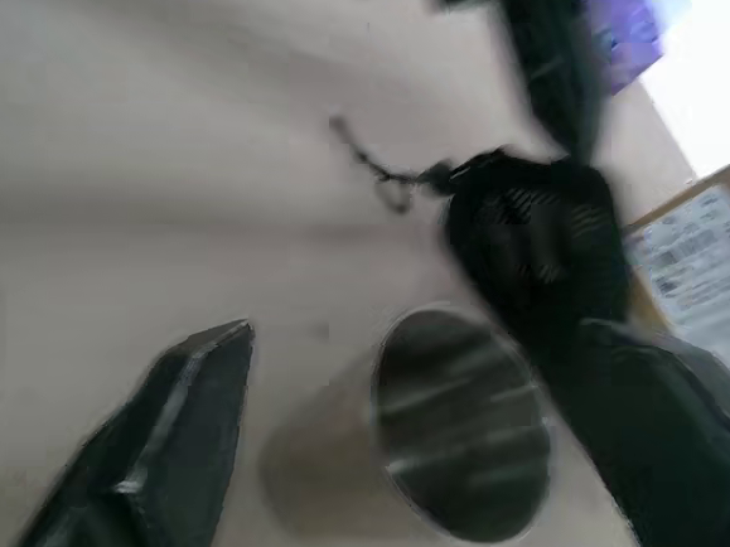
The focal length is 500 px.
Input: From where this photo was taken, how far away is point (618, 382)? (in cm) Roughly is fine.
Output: ~8 cm
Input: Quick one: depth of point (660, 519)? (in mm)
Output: ~72 mm
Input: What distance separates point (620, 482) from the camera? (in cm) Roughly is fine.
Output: ~8 cm
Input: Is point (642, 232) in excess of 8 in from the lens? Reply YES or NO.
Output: YES
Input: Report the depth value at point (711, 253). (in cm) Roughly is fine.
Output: ~31 cm
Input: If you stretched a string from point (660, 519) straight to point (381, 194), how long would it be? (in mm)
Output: ~192 mm
